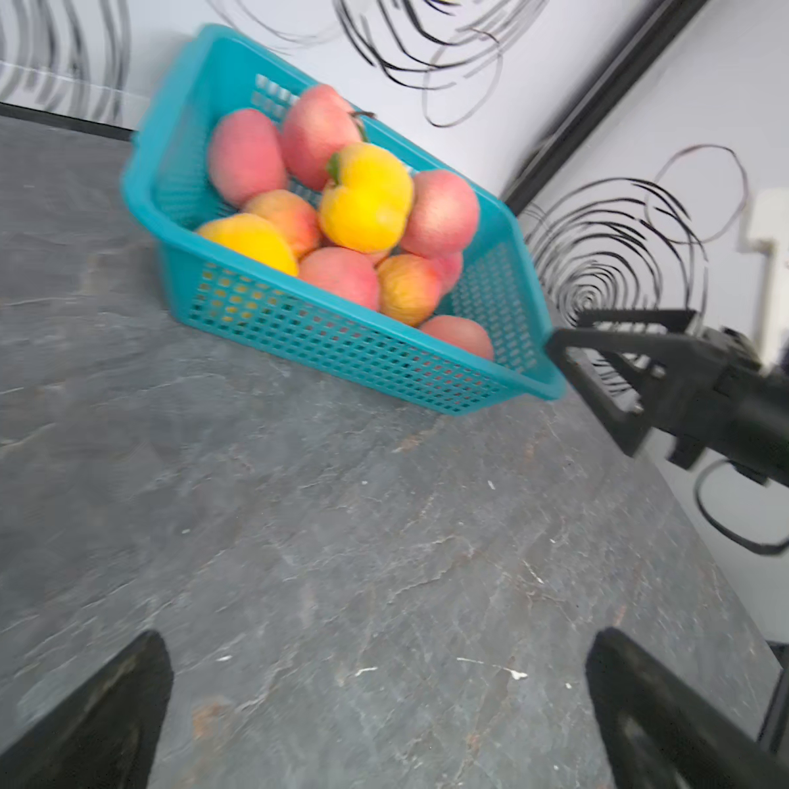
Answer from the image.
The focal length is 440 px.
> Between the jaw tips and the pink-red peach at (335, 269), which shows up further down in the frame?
The jaw tips are further down in the frame.
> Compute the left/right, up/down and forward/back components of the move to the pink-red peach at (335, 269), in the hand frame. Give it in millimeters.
Estimate: 33 mm left, 15 mm up and 296 mm forward.
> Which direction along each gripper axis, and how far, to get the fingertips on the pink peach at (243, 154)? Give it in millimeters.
In the end effector's own frame, reaching the pink peach at (243, 154) takes a move of 113 mm left, 92 mm up and 357 mm forward.
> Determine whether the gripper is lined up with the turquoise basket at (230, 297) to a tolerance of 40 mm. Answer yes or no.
no
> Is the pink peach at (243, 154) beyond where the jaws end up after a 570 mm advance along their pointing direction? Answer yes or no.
no
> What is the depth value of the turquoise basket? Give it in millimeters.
Somewhere near 297 mm.
